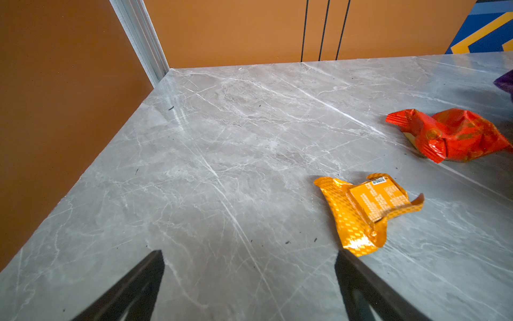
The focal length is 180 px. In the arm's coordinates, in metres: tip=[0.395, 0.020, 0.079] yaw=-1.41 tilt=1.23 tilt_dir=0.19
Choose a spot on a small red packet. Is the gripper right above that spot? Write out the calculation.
Small red packet: at (449, 136)
Where the gripper would land: (255, 287)
Error right in the image ≈ 0.194 m
Error up in the image ≈ 0.104 m
Image right, in the arm's axes = (cos(yaw), sin(yaw)) = (cos(-1.41), sin(-1.41)) = (0.160, -0.987)
Image up, in the arm's axes = (-sin(yaw), cos(yaw)) = (0.987, 0.160)
Move = error right * image right + error up * image up = 0.194 * (0.160, -0.987) + 0.104 * (0.987, 0.160) = (0.134, -0.175) m
Goal = tip + move = (0.395, 0.020) + (0.134, -0.175) = (0.529, -0.155) m
Distance to move = sqrt(0.134^2 + (-0.175)^2) = 0.220 m
Lined up (within 0.02 m)? 0.220 >= 0.02, so no
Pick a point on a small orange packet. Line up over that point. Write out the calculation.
Small orange packet: at (369, 211)
Where the gripper would land: (255, 287)
Error right in the image ≈ 0.100 m
Error up in the image ≈ 0.046 m
Image right, in the arm's axes = (cos(yaw), sin(yaw)) = (cos(-1.41), sin(-1.41)) = (0.160, -0.987)
Image up, in the arm's axes = (-sin(yaw), cos(yaw)) = (0.987, 0.160)
Move = error right * image right + error up * image up = 0.100 * (0.160, -0.987) + 0.046 * (0.987, 0.160) = (0.061, -0.091) m
Goal = tip + move = (0.395, 0.020) + (0.061, -0.091) = (0.456, -0.071) m
Distance to move = sqrt(0.061^2 + (-0.091)^2) = 0.110 m
Lined up to begin with (within 0.02 m)? 0.110 >= 0.02, so no
